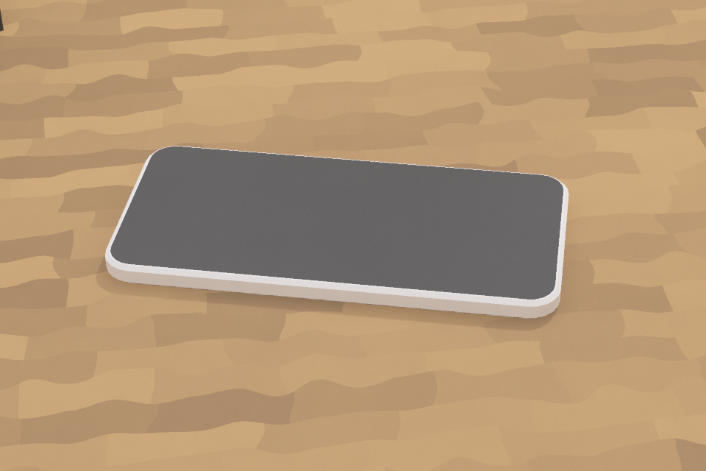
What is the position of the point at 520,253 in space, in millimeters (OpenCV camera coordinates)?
(58, 6, 566)

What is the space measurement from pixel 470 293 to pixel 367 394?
5.4cm

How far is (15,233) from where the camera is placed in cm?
59.3

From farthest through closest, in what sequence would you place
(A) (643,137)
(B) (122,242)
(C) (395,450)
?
(A) (643,137) → (B) (122,242) → (C) (395,450)

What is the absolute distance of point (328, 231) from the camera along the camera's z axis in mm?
578

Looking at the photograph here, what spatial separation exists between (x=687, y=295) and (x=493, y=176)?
88 millimetres

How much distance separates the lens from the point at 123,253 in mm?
569

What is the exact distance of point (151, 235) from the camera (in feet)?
1.894

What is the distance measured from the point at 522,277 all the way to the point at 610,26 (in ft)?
0.629

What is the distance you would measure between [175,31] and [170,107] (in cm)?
6.1

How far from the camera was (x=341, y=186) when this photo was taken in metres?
0.600

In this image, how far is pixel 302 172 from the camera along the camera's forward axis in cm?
60.7

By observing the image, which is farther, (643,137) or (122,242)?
(643,137)

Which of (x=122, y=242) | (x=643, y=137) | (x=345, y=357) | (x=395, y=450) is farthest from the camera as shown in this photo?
(x=643, y=137)

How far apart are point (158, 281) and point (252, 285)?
34 mm

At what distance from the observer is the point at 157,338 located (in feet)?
1.788

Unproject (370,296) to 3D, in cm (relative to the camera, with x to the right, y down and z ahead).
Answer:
(0.6, 2.1, 55.4)

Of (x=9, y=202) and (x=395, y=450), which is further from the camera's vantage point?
(x=9, y=202)

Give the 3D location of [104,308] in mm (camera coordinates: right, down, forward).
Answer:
(-86, 25, 558)

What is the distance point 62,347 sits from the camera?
0.542 meters

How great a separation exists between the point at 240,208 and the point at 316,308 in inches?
2.19

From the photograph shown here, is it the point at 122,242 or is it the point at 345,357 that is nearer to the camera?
the point at 345,357

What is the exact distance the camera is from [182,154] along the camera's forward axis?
0.617 meters
